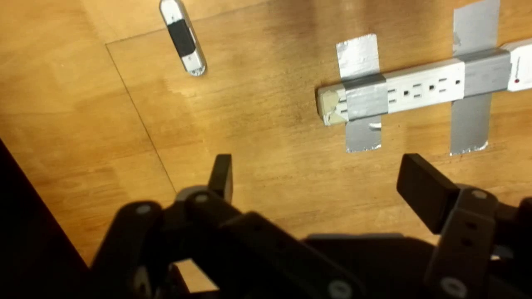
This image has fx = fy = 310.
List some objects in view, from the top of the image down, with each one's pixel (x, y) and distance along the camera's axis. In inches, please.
1. gray duct tape strip: [476, 24], 13.7 in
2. silver and black handle: [180, 29], 13.9 in
3. gray duct tape strip: [358, 57], 14.7 in
4. white power strip: [415, 87], 14.2 in

